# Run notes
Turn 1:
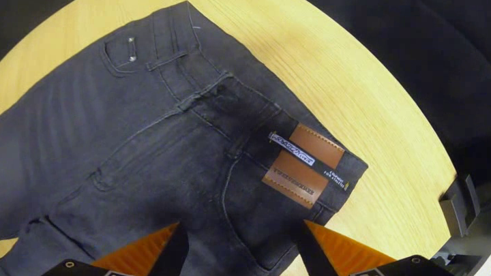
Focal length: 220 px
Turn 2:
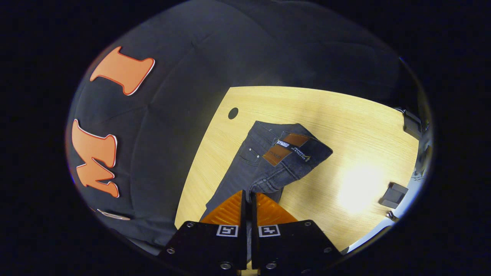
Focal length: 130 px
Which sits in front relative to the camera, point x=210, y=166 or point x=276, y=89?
Of point x=210, y=166 and point x=276, y=89, the shallower in depth is point x=276, y=89.
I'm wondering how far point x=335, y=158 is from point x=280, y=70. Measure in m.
The vector from point x=280, y=70 to point x=335, y=158 has a length of 0.615 m.
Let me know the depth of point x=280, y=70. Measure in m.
Measured from the camera, point x=280, y=70 is 0.568 m away.
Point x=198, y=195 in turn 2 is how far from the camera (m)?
Point x=198, y=195 in turn 2 sits 0.484 m from the camera.
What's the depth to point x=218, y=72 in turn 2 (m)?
Point x=218, y=72 in turn 2 has a depth from the camera of 0.505 m.
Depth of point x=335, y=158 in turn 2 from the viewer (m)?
The distance between the lens and point x=335, y=158 in turn 2 is 0.212 m.
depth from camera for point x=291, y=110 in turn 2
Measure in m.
Relative to the camera, point x=291, y=110 in turn 2 sits at a depth of 0.329 m.
